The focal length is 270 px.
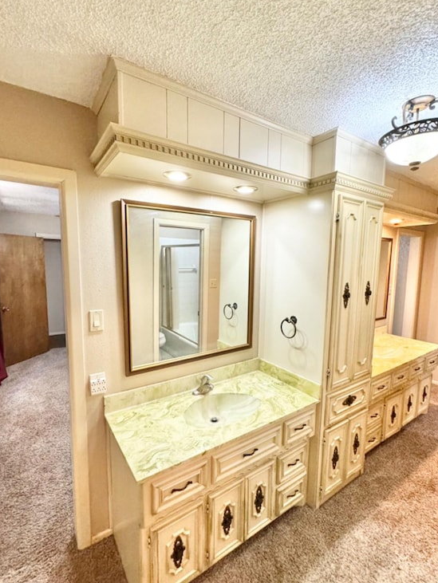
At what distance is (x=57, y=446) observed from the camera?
8.09ft

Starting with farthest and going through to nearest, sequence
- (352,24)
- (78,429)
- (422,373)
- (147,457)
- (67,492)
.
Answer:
(422,373) > (67,492) > (78,429) > (147,457) > (352,24)

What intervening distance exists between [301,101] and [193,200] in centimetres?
80

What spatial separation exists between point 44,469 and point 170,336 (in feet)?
5.33

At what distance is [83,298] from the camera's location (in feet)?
4.82

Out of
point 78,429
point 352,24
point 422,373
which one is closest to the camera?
point 352,24

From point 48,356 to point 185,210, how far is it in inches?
167

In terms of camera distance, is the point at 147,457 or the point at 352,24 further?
the point at 147,457

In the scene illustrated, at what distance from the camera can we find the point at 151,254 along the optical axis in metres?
1.67

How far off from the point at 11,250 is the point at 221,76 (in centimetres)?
440

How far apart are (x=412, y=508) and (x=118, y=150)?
2841 millimetres

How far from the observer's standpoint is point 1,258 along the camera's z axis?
406cm

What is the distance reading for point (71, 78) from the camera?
1202mm

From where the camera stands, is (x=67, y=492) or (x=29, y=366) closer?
(x=67, y=492)

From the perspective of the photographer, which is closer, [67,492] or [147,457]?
[147,457]

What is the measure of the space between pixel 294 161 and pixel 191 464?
175cm

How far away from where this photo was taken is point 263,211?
2.11 metres

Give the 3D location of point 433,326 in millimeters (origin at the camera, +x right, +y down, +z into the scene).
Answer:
(2918, 477, 3745)

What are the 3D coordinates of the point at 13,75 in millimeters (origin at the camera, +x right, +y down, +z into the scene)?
(-897, -941, 1182)

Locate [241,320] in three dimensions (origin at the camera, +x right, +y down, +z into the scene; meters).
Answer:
(0.17, 0.22, 2.11)

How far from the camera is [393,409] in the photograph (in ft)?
8.39

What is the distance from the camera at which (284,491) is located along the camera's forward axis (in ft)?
5.58

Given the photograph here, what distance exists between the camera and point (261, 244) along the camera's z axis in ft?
6.97
